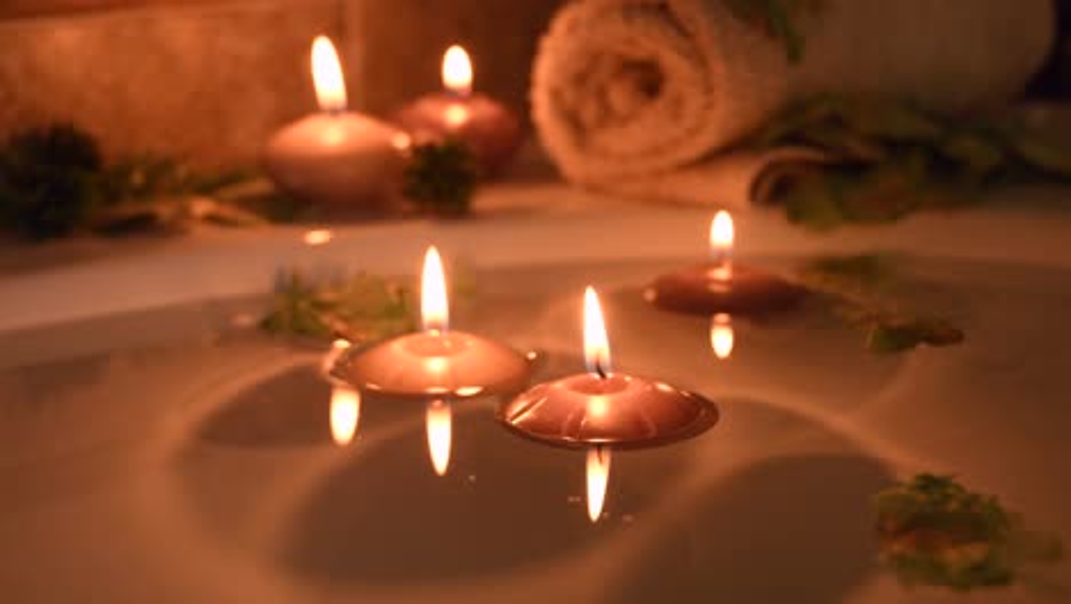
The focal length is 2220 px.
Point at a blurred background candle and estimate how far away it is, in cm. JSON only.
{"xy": [337, 147], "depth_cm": 66.5}
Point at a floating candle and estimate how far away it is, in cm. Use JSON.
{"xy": [605, 408], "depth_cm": 49.6}
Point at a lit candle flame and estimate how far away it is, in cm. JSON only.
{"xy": [596, 335], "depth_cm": 50.5}
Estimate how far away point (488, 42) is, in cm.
79.6
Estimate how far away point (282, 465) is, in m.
0.494
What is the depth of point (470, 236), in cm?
65.1
